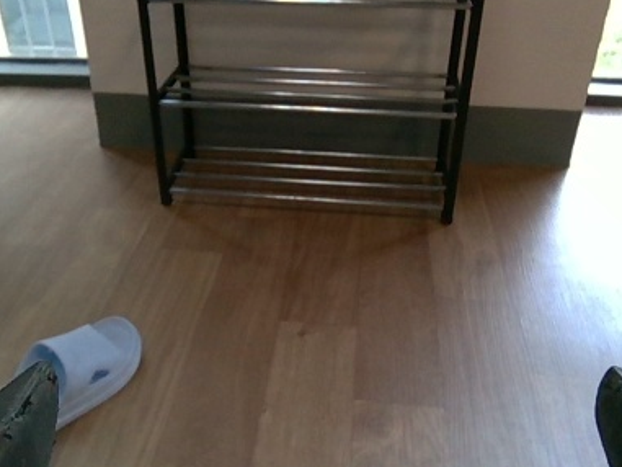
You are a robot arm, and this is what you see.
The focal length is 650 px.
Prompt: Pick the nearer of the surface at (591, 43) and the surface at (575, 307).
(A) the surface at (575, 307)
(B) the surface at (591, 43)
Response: (A)

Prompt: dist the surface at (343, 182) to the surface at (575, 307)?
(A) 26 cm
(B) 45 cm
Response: (B)

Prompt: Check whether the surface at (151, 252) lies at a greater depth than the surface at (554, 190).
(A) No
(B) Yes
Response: (A)

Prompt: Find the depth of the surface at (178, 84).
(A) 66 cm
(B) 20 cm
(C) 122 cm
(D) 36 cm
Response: (C)

